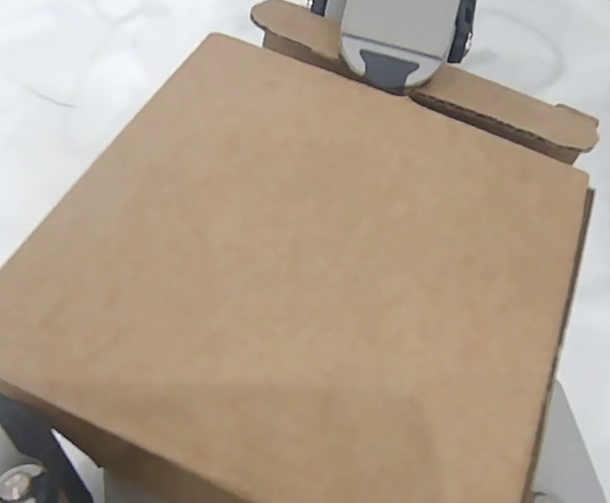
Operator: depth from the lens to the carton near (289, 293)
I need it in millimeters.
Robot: I'd estimate 88 millimeters.
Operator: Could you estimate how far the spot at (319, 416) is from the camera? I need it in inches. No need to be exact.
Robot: Looks like 3 inches.
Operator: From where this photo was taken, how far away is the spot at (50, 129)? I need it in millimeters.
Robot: The spot at (50, 129) sits about 197 millimeters away.
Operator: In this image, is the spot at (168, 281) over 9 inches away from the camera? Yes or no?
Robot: no
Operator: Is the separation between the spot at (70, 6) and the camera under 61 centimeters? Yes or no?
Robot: yes
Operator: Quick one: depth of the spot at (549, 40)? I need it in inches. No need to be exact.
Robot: I'd say 11 inches.
